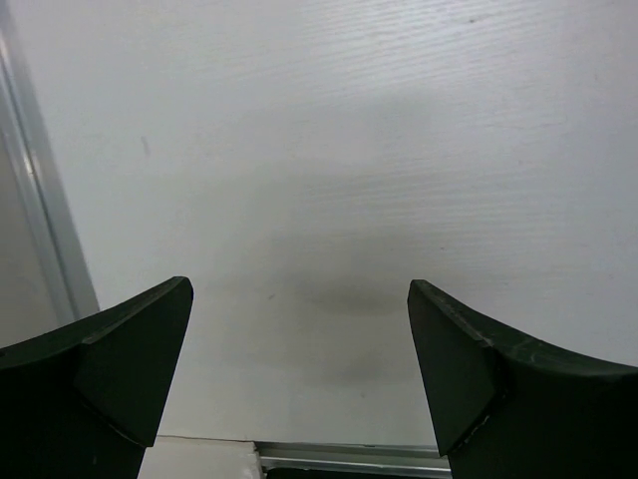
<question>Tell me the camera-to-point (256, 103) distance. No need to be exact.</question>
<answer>~0.25 m</answer>
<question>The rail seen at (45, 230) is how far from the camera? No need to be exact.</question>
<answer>~0.35 m</answer>
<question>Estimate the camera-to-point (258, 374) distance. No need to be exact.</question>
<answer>~0.31 m</answer>
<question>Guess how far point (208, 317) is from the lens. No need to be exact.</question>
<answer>~0.31 m</answer>
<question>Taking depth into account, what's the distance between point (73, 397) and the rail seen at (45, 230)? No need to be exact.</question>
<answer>~0.33 m</answer>
